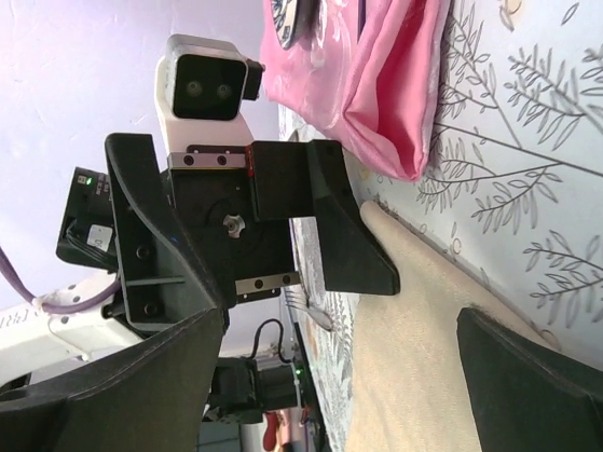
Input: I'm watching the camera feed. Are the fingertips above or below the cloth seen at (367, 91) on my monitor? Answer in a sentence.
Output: The fingertips appear below the cloth seen at (367, 91) in the picture.
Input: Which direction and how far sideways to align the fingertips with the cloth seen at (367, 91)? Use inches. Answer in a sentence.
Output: It comes to 0.4 in right.
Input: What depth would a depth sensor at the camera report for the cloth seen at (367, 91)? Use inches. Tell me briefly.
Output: Close to 6.3 in.
